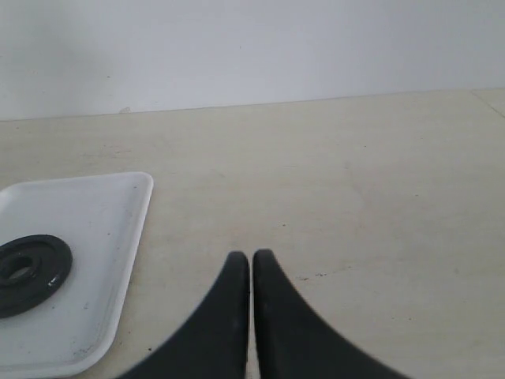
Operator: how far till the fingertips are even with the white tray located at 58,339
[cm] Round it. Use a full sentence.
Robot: Projected onto the approach axis, the distance from the fingertips to the white tray located at 58,339 comes to 15 centimeters.
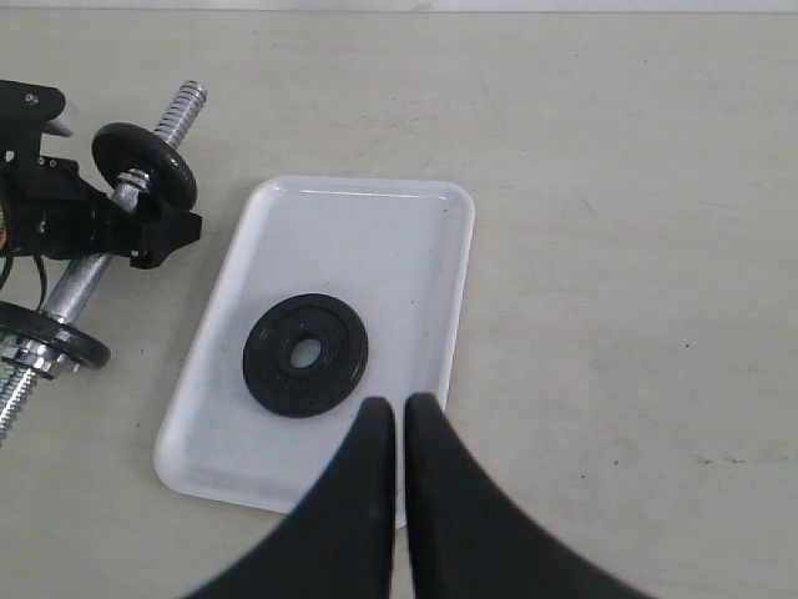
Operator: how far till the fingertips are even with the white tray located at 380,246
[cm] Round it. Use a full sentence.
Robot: Projected onto the approach axis, the distance from the fingertips to the white tray located at 380,246 comes to 36 centimeters.
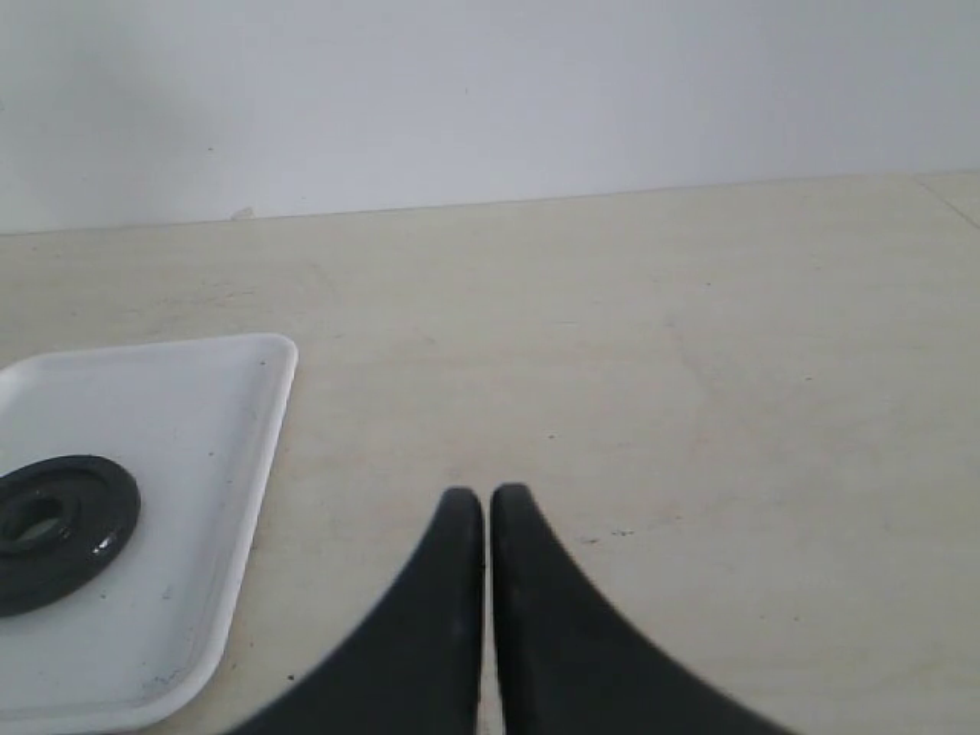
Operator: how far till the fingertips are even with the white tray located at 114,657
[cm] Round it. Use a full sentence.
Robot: Projected onto the approach axis, the distance from the fingertips to the white tray located at 114,657 comes to 15 centimeters.
